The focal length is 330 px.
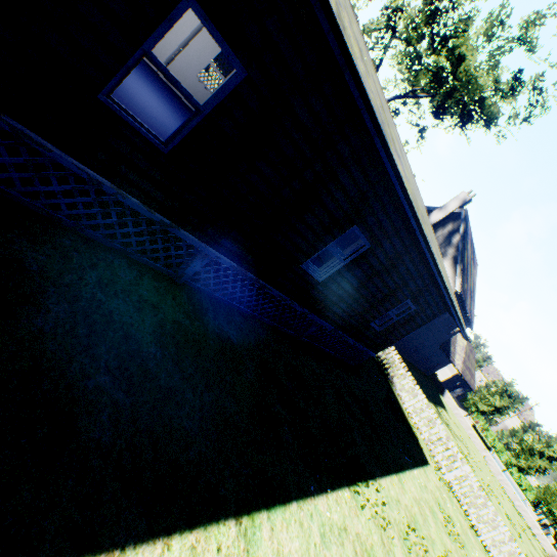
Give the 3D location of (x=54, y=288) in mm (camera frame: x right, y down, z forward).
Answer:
(-2918, 134, 4363)

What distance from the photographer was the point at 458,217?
1043 inches

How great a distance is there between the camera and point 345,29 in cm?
380

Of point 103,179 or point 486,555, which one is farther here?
point 486,555

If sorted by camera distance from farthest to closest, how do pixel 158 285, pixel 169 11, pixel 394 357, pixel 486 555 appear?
pixel 394 357
pixel 486 555
pixel 158 285
pixel 169 11

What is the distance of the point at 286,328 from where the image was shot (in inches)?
392

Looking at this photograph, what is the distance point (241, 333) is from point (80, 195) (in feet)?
13.9

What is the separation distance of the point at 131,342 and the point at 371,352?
1072 centimetres

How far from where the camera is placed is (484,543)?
13.7m

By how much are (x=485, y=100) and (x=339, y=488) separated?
29.6m

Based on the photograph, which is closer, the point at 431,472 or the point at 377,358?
the point at 431,472

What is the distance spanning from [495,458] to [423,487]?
58.1 meters

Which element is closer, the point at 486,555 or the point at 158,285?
the point at 158,285

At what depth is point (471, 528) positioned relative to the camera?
45.8 feet

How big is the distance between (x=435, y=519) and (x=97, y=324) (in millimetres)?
12641

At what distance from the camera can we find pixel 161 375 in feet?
16.2

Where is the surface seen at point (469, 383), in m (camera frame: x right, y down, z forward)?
(32.84, 18.08, 55.12)

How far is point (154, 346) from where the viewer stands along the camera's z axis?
5172 mm

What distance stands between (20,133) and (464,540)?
1750 cm

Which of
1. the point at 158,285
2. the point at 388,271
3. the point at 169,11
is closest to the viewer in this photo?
the point at 169,11

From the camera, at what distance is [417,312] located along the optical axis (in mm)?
12246

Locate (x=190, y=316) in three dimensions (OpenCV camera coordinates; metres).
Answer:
(-1.71, 0.76, 6.48)

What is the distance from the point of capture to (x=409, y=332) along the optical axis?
13470 mm
